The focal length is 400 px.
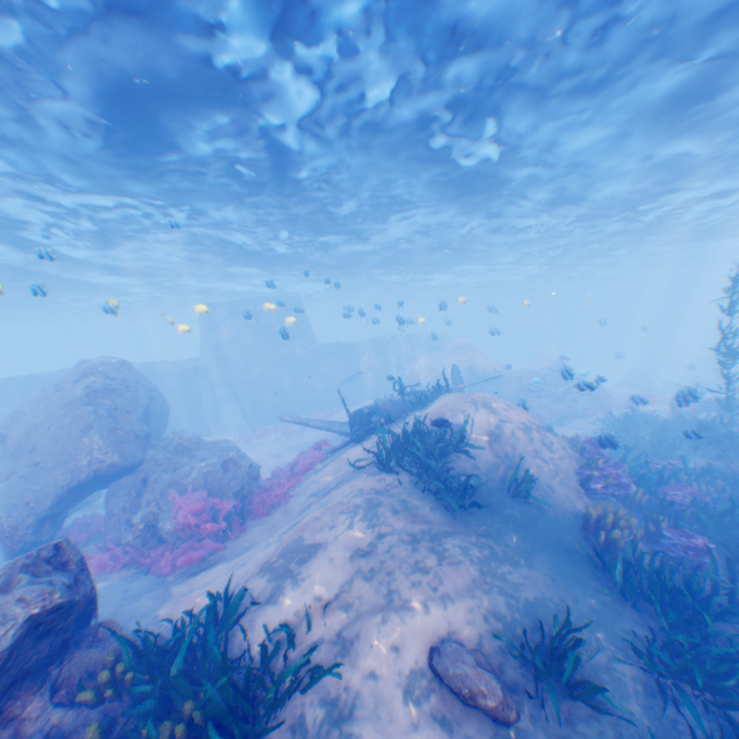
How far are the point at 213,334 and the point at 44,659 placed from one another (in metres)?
31.7

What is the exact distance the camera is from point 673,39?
10206 millimetres

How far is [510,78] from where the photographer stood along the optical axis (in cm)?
1126

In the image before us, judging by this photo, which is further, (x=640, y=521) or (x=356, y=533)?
(x=640, y=521)

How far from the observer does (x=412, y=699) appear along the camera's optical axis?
5.49 metres

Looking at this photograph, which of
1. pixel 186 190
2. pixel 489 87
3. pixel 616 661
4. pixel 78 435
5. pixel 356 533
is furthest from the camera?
pixel 186 190

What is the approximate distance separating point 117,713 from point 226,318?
1285 inches

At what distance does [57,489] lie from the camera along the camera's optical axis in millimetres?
11992

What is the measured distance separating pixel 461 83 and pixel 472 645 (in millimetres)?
13411

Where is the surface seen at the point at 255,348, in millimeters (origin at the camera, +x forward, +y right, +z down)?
(35653, -10083, -1885)

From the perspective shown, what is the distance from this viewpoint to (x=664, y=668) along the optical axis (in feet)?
19.3

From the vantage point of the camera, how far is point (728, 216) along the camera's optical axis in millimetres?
27545

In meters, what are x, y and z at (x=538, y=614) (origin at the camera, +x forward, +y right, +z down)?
(6.89, 2.93, 4.23)

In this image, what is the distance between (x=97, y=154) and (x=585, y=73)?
15478mm

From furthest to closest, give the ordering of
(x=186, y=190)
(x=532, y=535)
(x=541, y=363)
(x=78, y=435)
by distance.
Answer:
1. (x=541, y=363)
2. (x=186, y=190)
3. (x=78, y=435)
4. (x=532, y=535)

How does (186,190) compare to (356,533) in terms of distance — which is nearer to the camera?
(356,533)

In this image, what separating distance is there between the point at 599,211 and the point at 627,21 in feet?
54.4

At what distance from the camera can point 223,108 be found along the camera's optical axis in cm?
1166

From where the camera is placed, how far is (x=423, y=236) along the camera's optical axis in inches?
1048

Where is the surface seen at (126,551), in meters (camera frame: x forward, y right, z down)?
(11.45, -6.89, 5.16)

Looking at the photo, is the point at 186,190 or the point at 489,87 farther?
the point at 186,190

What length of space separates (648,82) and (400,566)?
49.6 feet

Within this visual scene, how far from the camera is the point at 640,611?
22.1ft
